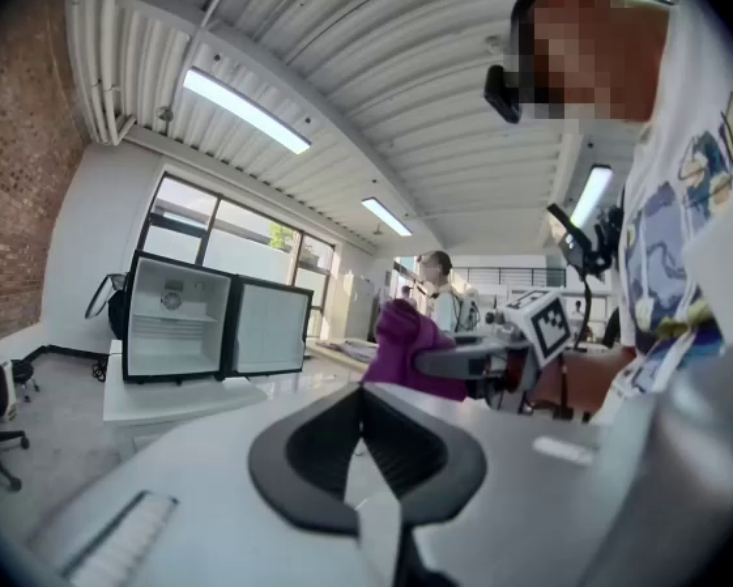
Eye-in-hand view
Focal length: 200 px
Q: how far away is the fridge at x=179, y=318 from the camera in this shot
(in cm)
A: Looks like 55.5 centimetres.
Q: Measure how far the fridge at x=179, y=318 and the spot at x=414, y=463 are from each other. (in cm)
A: roughly 86.0 centimetres
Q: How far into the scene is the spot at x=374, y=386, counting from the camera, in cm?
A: 9.8 centimetres.
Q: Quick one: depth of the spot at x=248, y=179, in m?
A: I'd say 2.335 metres.
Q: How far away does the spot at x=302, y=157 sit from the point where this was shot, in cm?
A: 198.0 centimetres or so.
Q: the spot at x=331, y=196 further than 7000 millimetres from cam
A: no
